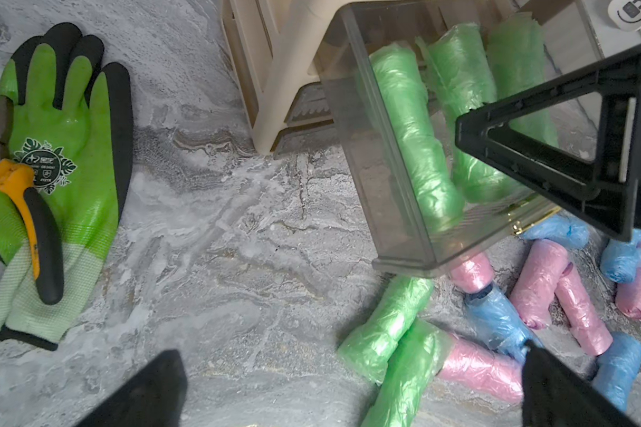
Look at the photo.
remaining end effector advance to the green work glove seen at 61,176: 18.8 cm
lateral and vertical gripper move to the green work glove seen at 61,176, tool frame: 23.6 cm left / 4.5 cm down
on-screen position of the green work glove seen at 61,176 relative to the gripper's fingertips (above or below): above
